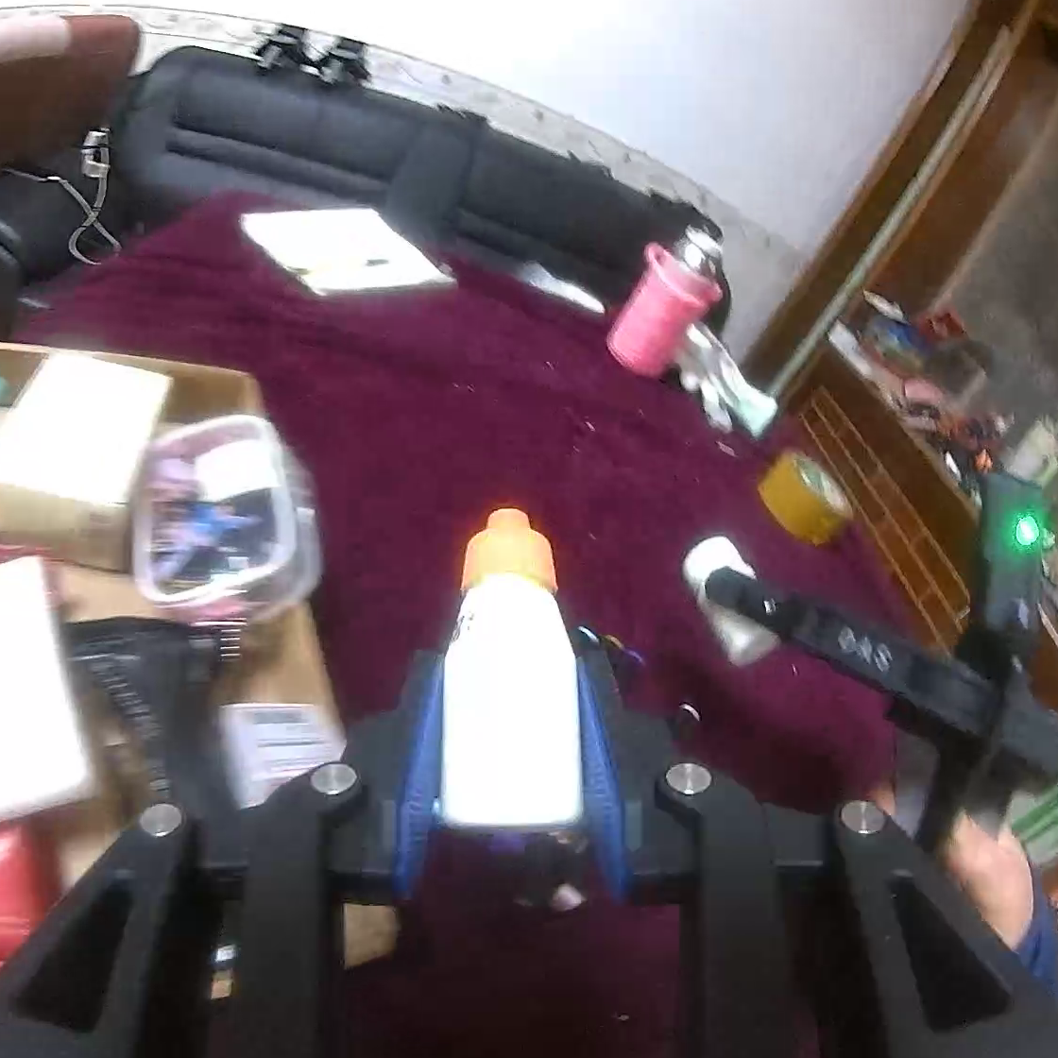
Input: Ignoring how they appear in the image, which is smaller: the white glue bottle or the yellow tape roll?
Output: The white glue bottle
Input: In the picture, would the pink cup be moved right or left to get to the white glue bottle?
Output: Left
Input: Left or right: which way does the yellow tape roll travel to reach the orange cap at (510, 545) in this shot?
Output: Left
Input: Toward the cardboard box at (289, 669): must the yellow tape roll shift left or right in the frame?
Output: Left
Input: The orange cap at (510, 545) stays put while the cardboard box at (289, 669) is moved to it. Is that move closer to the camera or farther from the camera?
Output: Closer
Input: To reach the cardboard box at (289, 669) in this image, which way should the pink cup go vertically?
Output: Down
